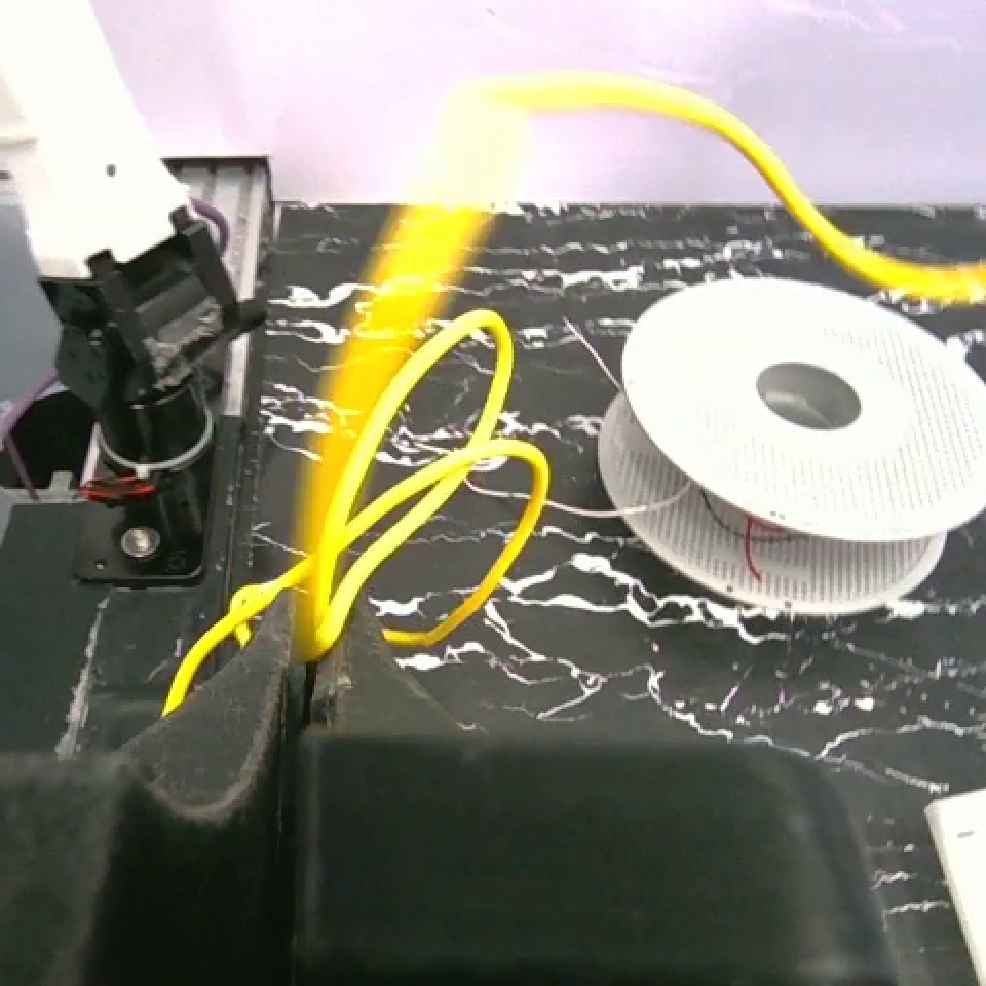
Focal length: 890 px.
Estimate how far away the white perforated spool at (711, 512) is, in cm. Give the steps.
Physical span ≈ 17.2 cm
Opposite edges: (600, 463), (901, 595)
Span in the image = √((901 - 600)² + (595 - 463)²) = 329 px
Depth = focal length · physical span / span in the image = 890 · 17.2 / 329 = 46.5 cm
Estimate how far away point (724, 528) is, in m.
0.496
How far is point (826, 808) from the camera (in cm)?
3.3
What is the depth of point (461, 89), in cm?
68.4
